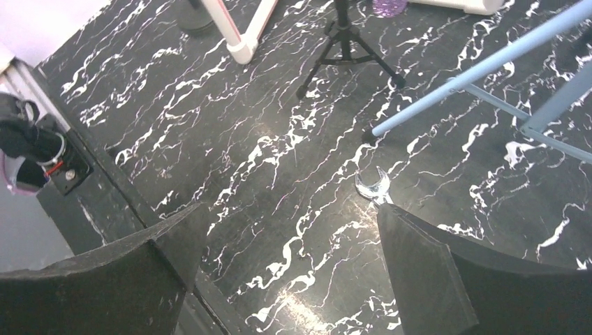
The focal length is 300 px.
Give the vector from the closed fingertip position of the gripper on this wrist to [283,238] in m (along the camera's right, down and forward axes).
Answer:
(-0.017, 0.078, 0.285)

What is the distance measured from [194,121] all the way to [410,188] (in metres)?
0.377

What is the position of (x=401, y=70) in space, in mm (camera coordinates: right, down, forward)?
(167, -160, 479)

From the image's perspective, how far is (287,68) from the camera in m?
0.529

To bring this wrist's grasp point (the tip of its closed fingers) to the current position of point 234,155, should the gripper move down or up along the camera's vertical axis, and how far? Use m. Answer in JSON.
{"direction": "up", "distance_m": 0.043}

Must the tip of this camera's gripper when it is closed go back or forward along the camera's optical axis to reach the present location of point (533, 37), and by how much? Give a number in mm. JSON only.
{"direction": "forward", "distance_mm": 89}

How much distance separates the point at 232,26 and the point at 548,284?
511mm

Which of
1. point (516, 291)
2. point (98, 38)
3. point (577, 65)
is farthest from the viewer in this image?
point (98, 38)

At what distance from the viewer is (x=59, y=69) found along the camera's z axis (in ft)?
2.198

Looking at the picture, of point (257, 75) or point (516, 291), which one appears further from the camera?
point (257, 75)

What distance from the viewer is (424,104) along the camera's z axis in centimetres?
34.2

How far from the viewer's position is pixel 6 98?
1.593ft

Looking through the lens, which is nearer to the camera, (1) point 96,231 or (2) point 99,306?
(2) point 99,306

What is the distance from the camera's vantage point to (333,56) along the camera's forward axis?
516 millimetres

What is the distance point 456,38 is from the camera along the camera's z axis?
1.557 feet

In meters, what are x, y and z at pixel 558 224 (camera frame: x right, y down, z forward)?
(0.319, 0.065, 0.364)

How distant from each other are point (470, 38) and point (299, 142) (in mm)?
313

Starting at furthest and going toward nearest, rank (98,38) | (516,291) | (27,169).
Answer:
(98,38)
(27,169)
(516,291)

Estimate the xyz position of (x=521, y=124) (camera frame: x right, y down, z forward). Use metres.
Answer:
(0.309, -0.063, 0.411)

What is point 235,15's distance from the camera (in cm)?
60.0

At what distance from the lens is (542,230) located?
1.199 ft

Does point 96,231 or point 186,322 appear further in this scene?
point 96,231

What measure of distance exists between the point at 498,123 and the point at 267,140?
1.107 ft

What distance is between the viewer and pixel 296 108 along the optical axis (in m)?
0.499

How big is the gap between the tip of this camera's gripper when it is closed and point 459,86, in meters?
0.249

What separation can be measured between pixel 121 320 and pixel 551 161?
49.0 centimetres

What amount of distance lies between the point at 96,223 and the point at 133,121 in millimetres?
196
